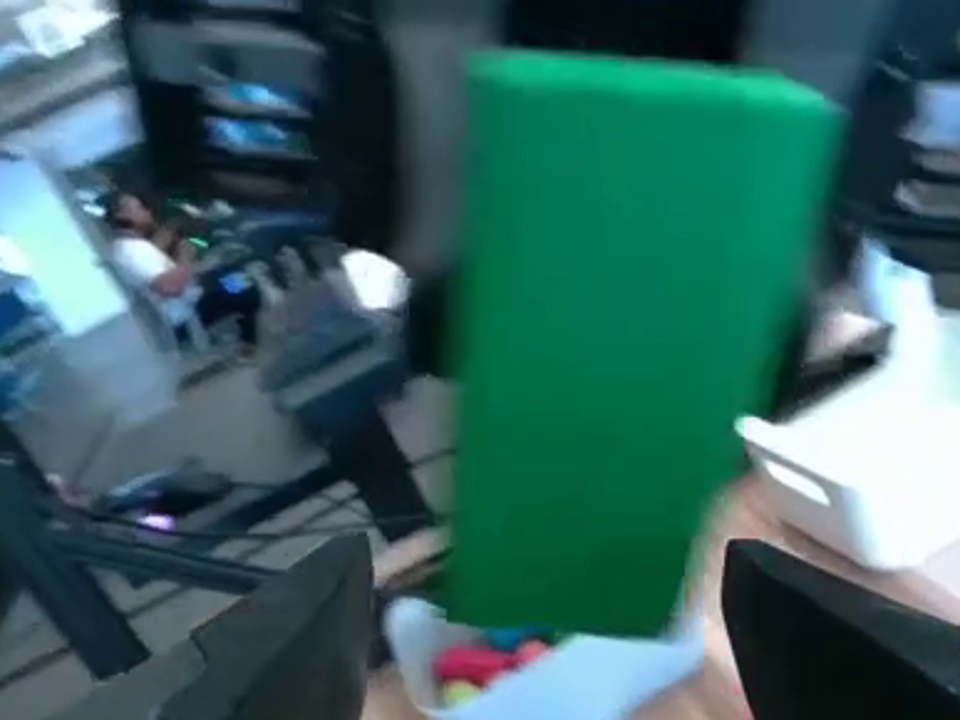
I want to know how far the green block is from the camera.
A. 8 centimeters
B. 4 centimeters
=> A
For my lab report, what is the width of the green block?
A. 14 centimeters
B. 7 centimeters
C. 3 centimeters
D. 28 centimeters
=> C
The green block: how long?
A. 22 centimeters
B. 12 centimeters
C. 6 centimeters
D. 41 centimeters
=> C
